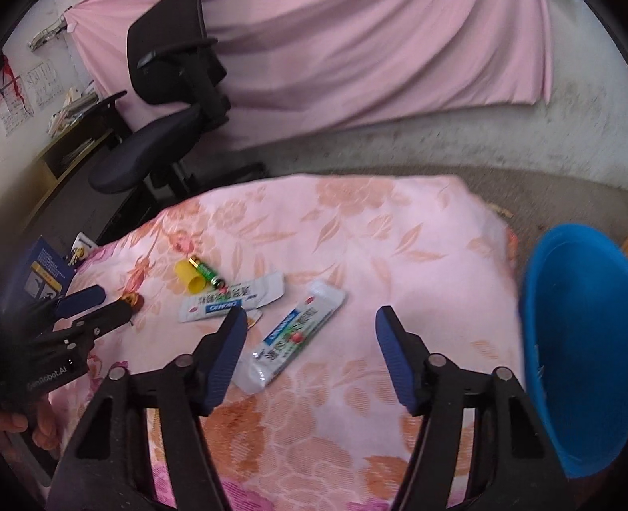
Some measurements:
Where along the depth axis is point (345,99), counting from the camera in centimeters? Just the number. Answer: 73.5
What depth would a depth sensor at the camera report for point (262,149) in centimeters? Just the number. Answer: 101.8
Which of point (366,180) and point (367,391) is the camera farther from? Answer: point (366,180)
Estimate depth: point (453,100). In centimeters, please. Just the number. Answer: 65.0
